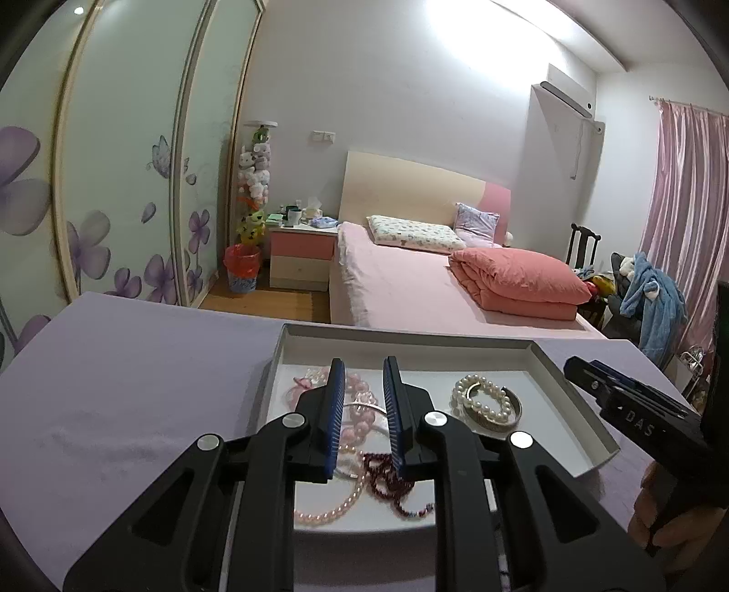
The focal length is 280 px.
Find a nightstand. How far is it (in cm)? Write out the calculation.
Location: (302, 251)
Opposite edges: (297, 289), (303, 224)
Span in pixels = sqrt((303 - 297)**2 + (289 - 224)**2) = 65 px
Real span ~ 46.6 cm
Distance from the camera = focal length * real span / span in pixels = 280 * 46.6 / 65 = 200.7 cm
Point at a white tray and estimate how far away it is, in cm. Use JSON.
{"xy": [558, 416], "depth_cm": 25.0}
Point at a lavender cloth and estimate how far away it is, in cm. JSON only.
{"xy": [155, 354], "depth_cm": 24.1}
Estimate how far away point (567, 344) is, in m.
0.414
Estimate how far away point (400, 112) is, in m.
1.843
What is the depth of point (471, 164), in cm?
208.7
